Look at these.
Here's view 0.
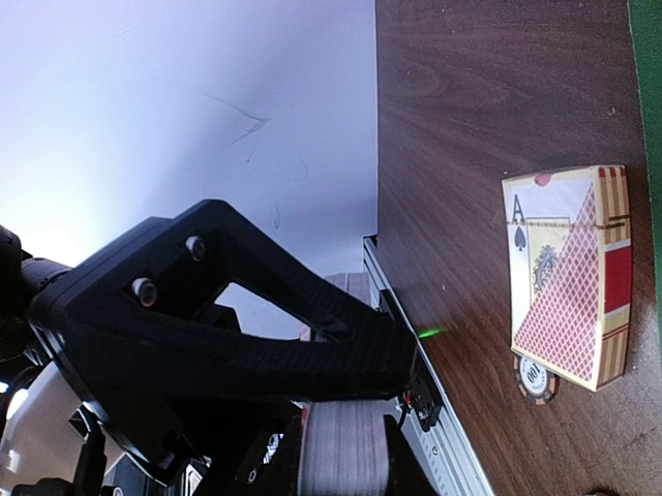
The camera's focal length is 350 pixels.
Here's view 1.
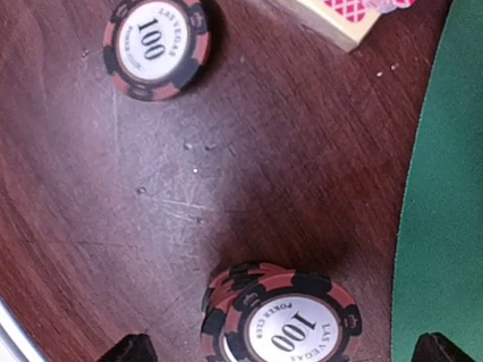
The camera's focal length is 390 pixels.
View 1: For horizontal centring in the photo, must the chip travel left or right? Right.
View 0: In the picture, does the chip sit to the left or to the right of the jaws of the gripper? Right.
